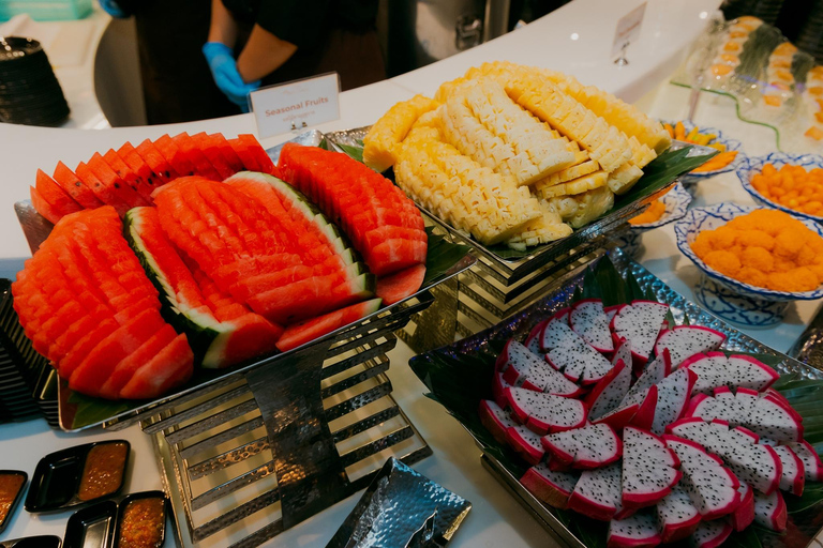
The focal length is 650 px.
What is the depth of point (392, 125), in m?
0.836
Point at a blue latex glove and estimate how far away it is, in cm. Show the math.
Location: (228, 74)
Edges: (208, 42), (248, 110)
Apparent size = sqrt((248 - 208)^2 + (110 - 42)^2) = 79 px
Actual size ≈ 16.2 cm
Distance from the camera = focal length * actual size / apparent size = 650 * 16.2 / 79 = 133.3 cm
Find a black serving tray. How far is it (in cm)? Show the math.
Location: (64, 478)
Edges: (26, 502), (128, 442)
Apparent size = sqrt((128 - 26)^2 + (502 - 442)^2) = 118 px
Actual size ≈ 12.3 cm
Distance from the camera = focal length * actual size / apparent size = 650 * 12.3 / 118 = 67.8 cm
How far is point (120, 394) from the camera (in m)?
0.538
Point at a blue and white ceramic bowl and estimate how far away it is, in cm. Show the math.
Location: (717, 139)
Edges: (660, 121), (738, 166)
Apparent size = sqrt((738 - 660)^2 + (166 - 121)^2) = 90 px
Actual size ≈ 14.9 cm
Distance from the camera = focal length * actual size / apparent size = 650 * 14.9 / 90 = 107.6 cm
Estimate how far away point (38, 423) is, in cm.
74.8
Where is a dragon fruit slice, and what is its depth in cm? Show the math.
Location: (705, 478)
Edges: (668, 434), (730, 513)
Apparent size = sqrt((730 - 668)^2 + (513 - 434)^2) = 100 px
Actual size ≈ 9.2 cm
Distance from the camera = focal length * actual size / apparent size = 650 * 9.2 / 100 = 59.8 cm
